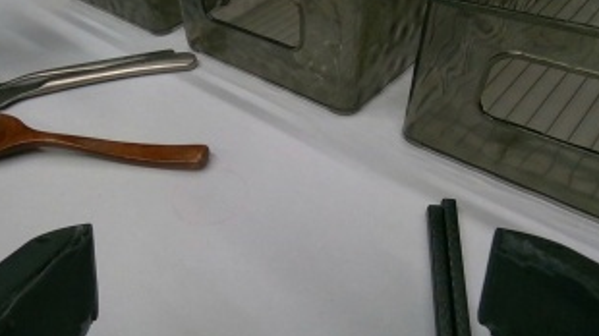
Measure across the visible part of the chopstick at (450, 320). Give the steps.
Real span ≈ 1.2 cm
Opposite edges: (436, 322), (469, 318)
Span in the image = √((469 - 436)² + (322 - 318)²) = 33 px
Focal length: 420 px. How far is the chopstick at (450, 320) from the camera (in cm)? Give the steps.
Depth = focal length · real span / span in the image = 420 · 1.2 / 33 = 15.3 cm
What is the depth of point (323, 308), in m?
0.17
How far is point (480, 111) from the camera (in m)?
0.19
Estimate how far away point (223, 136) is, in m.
0.24
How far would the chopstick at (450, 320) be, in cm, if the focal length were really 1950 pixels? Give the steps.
Depth = focal length · real span / span in the image = 1950 · 1.2 / 33 = 70.9 cm
